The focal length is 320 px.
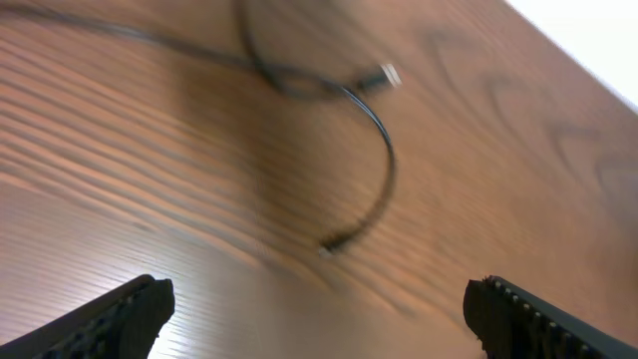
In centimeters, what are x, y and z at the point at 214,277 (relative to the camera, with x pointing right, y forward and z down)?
(-8.1, 24.6, 7.4)

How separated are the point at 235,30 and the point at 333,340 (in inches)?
10.60

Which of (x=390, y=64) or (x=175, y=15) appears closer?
(x=175, y=15)

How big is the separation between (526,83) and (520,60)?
0.087 ft

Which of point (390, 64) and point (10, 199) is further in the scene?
point (390, 64)

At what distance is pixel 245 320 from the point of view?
254mm

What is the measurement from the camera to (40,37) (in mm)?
207

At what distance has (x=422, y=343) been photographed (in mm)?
315

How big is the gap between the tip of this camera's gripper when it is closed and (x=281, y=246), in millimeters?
173

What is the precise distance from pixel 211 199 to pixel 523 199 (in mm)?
334

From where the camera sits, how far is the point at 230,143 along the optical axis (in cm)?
24.9

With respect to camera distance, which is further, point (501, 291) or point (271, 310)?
point (271, 310)

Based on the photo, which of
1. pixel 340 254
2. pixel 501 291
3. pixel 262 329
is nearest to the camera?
pixel 501 291

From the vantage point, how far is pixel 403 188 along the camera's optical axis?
1.002 ft

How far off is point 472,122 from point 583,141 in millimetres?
184

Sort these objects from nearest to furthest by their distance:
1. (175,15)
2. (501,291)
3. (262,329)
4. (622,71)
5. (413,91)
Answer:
(501,291) < (175,15) < (262,329) < (413,91) < (622,71)

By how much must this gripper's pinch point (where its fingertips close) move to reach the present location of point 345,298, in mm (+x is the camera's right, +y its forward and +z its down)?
(22, 190, 71)

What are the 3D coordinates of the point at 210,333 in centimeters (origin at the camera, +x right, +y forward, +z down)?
(-8.4, 24.5, 11.7)

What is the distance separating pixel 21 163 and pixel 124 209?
0.065 metres

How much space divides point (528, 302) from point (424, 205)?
0.802ft

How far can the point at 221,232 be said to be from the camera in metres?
0.247

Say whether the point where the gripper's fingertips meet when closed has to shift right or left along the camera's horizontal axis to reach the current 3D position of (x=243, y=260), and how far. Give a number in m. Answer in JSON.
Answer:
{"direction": "left", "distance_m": 0.060}

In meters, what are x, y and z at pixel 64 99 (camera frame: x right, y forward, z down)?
(-0.170, 0.211, -0.053)

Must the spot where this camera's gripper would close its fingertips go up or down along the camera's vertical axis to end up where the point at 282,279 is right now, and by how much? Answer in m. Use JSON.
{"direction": "down", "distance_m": 0.048}

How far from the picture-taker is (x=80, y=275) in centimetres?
21.5

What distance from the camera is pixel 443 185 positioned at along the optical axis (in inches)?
12.70

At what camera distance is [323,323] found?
0.278 m
